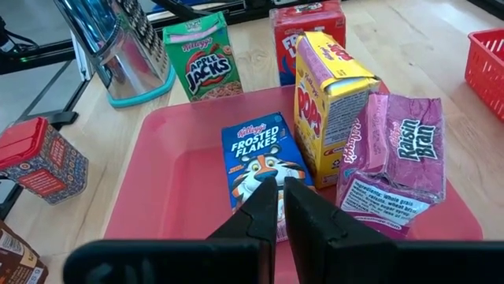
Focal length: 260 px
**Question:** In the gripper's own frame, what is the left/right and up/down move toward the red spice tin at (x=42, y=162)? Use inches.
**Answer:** It's 9.2 in to the left and 2.3 in down.

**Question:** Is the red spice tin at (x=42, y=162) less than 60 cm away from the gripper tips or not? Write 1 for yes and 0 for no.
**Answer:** 1

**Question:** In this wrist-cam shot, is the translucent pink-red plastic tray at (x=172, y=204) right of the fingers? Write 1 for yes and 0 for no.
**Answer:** 0

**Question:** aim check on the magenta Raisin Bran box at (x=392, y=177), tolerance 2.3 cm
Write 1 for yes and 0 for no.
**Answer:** 0

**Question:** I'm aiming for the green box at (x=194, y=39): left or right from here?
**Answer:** I'm going with left.

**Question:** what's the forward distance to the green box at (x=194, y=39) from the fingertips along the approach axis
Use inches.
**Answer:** About 8.3 in along the axis.

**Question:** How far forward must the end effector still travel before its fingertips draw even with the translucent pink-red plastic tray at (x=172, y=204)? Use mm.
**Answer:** Estimated 139 mm.

